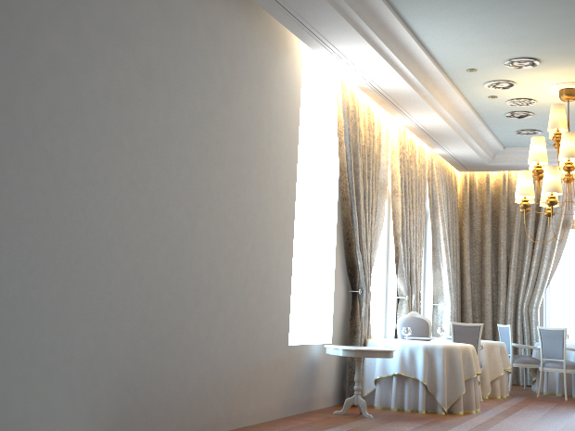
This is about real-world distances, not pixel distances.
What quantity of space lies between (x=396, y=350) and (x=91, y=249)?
5418mm

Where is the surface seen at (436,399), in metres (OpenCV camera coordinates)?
(1.81, 2.24, 10.17)

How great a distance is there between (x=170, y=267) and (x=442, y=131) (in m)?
7.18

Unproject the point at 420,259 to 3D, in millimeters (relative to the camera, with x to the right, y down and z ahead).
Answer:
(2171, 721, 13503)

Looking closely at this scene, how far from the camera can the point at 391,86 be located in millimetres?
10543

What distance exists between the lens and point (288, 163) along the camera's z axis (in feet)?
30.0

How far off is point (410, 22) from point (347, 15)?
105 centimetres

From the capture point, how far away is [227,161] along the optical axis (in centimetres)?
779

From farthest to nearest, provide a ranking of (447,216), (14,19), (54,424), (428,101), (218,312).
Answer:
(447,216) > (428,101) > (218,312) > (54,424) > (14,19)

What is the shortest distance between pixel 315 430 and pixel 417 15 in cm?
441

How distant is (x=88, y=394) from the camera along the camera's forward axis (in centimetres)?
587

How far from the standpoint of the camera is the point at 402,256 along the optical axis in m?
12.8

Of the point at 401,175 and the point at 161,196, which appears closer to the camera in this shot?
the point at 161,196

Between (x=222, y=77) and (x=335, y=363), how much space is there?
14.4 feet

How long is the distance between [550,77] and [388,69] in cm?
239

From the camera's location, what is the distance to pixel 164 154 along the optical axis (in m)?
6.77

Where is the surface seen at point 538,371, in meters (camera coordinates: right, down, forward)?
(4.26, 2.64, 14.18)

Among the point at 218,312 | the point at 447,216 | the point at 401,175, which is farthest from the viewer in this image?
the point at 447,216

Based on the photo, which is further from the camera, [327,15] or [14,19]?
[327,15]

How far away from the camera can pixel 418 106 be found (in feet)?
37.6

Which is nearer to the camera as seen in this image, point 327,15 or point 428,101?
point 327,15

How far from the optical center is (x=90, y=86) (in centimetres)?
585

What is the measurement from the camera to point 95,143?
592cm
